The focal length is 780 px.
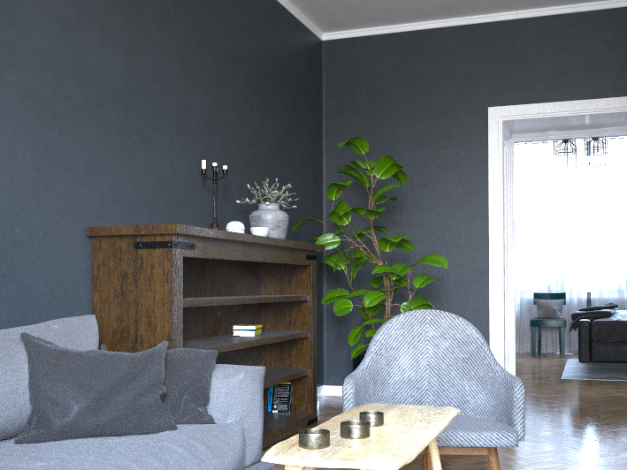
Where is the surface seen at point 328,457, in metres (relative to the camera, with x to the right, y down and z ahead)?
(0.03, 0.48, 1.65)

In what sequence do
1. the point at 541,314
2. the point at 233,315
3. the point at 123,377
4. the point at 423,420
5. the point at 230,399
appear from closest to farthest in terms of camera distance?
1. the point at 423,420
2. the point at 123,377
3. the point at 230,399
4. the point at 233,315
5. the point at 541,314

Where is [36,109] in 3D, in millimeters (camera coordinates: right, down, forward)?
(-1117, -503, 3210)

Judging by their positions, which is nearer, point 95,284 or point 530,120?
point 95,284

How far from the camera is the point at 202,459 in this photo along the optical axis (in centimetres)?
249

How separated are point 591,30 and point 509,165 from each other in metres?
1.42

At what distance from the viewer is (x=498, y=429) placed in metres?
2.66

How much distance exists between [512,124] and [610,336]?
242 centimetres

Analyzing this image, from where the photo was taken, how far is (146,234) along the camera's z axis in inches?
134

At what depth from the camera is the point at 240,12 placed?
5110 mm

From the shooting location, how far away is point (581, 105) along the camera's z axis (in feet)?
19.2

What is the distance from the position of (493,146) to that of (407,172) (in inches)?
27.7

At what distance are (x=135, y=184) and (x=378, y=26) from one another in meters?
3.26

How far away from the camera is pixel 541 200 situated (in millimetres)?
10305

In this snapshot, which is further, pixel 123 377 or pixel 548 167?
pixel 548 167

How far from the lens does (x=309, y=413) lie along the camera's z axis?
494 centimetres

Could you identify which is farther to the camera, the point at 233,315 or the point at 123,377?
the point at 233,315

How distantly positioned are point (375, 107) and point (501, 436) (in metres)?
4.18

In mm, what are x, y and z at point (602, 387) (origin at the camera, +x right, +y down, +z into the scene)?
(2535, 1337, 6783)

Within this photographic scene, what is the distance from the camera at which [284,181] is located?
5.74m

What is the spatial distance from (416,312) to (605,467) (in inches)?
59.3

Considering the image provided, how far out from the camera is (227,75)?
4.90m

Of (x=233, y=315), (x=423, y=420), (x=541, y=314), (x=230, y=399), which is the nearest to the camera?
(x=423, y=420)
